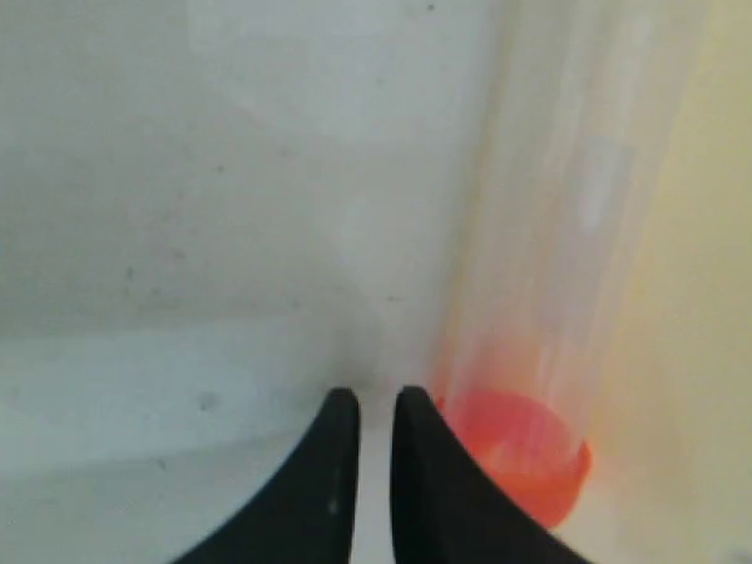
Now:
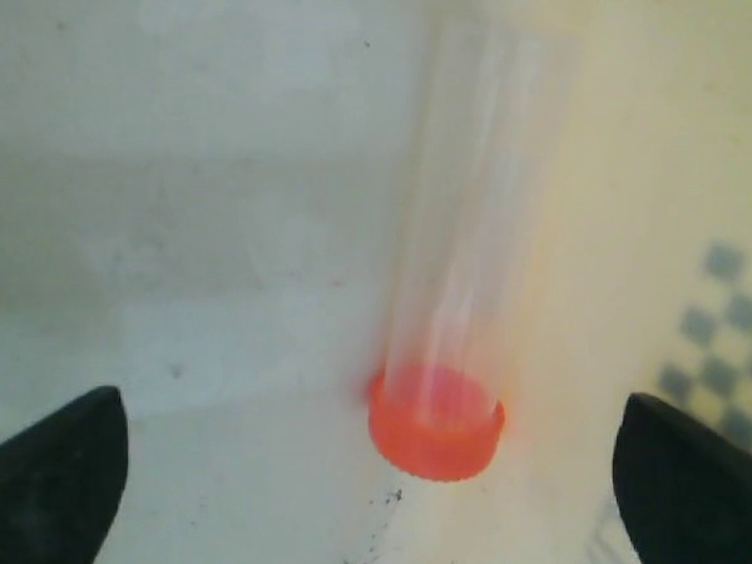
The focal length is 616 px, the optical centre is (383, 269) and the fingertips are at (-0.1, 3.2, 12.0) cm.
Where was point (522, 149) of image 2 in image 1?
[622, 137]
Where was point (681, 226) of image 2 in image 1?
out of view
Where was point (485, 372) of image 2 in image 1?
[566, 405]
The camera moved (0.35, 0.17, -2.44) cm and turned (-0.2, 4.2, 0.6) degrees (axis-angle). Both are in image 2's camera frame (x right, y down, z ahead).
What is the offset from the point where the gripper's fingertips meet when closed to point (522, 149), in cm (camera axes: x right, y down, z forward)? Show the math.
Same point in image 1: (622, 137)
Lens distortion: small
Without the rotation = (622, 137) rotated by (0.2, -4.2, -0.6) degrees = (570, 136)
Parallax in x = 570 - 522 = 48 px
Pixels from centre = 570 - 383 = 187 px
Depth = (focal length * move right - pixels from centre * move ahead) / parallax = (616 * 0.35 - 187 * (-2.44)) / 48 = (215.6 - (-456.28)) / 48 = 671.88 / 48 = 14.0 cm
Right of the camera = (x - centre x) * depth / focal length = (522 - 383) * 14.0 / 616 = 3.2 cm
Down from the camera = (y - centre y) * depth / focal length = (149 - 269) * 14.0 / 616 = -2.7 cm
From the fingertips = (right, down, depth) - fingertips = (3.2, -2.7, 14.0) - (-0.1, 3.2, 12.0) = (3.3, -5.9, 2.0) cm
Between the fingers? no
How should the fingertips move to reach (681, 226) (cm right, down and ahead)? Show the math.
Same point in image 1: out of view, so can't triangulate
Depth ~ 11.0 cm
Right of the camera = (x - centre x) * depth / focal length = (681 - 383) * 11.0 / 616 = 5.3 cm
Down from the camera = (y - centre y) * depth / focal length = (226 - 269) * 11.0 / 616 = -0.8 cm
From the fingertips = (right, down, depth) - fingertips = (5.3, -0.8, 11.0) - (-0.1, 3.2, 12.0) = (5.4, -4.0, -1.0) cm
Between the fingers? no
